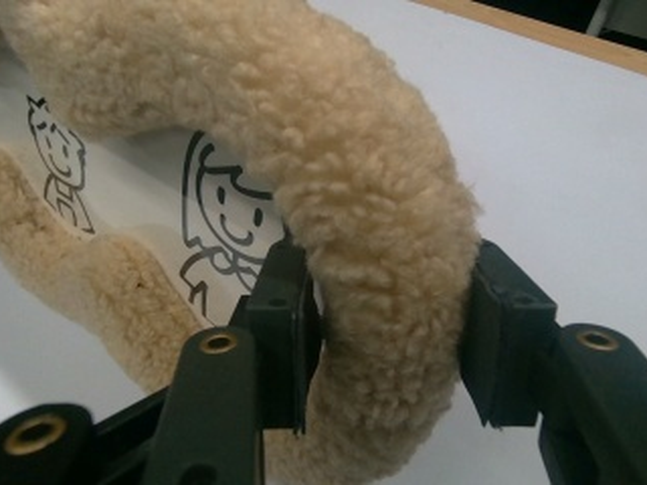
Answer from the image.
The z-distance from the camera to the spot at x=461, y=104 is 0.29 metres.
The distance between the lens and the spot at x=203, y=35 is 0.07 metres.
The vector from the spot at x=518, y=455 to the spot at x=203, y=35 has a length of 0.15 metres.
The spot at x=518, y=455 has a depth from the camera of 0.14 metres.
Checking the spot at x=559, y=411 against the spot at x=110, y=41, the one with less depth is the spot at x=559, y=411.
